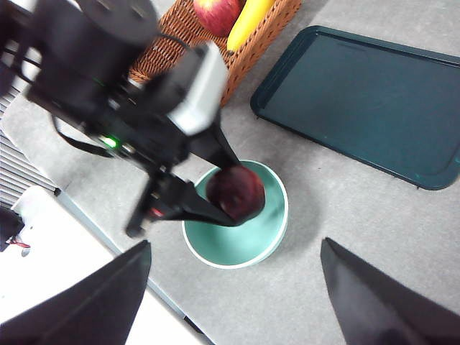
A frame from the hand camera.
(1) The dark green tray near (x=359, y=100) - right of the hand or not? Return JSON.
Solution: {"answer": true}
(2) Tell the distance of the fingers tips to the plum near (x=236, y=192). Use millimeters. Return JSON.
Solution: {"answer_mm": 154}
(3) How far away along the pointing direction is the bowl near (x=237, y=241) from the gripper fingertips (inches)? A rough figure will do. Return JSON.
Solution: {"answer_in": 9}
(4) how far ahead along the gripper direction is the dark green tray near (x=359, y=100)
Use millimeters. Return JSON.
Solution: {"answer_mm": 302}
